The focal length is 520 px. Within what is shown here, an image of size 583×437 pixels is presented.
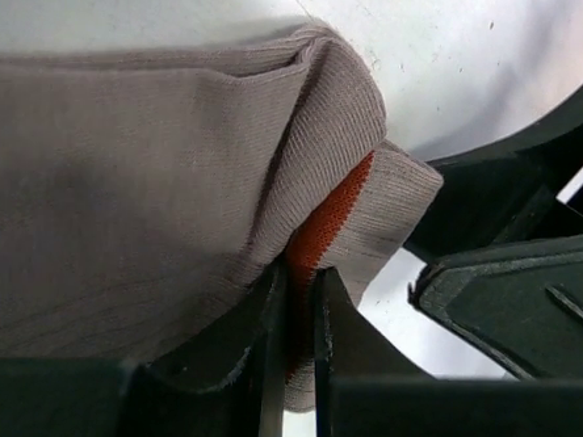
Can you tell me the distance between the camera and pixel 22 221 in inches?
3.42

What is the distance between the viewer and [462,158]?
17.4 cm

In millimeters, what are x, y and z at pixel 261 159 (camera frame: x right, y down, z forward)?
(-7, -14, 121)

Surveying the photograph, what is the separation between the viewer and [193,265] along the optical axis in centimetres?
12.2

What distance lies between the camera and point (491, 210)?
0.602 ft

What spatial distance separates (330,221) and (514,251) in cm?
4.7

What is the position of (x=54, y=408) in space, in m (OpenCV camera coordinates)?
(-0.015, 0.012, 0.033)

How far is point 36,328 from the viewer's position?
98 millimetres

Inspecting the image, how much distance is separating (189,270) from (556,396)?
0.099 meters

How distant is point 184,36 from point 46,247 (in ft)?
0.152

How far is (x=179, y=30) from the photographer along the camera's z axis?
98 mm

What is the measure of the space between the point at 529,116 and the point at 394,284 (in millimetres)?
129

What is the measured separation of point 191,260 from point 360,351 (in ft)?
0.170

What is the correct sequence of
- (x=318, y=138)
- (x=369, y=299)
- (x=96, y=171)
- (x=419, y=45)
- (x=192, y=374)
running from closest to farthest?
(x=192, y=374) < (x=96, y=171) < (x=318, y=138) < (x=419, y=45) < (x=369, y=299)

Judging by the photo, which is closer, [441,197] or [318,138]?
[318,138]

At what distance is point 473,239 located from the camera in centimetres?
18.8

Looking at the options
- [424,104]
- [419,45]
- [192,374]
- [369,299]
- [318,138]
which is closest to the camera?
[192,374]

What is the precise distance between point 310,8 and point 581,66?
0.876 ft

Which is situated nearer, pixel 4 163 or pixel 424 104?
pixel 4 163

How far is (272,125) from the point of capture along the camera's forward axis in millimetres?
117

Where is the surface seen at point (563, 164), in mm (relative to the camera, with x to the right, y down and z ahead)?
(100, -20, 181)

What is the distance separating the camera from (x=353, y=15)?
0.132 m

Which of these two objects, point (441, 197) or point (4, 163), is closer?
point (4, 163)
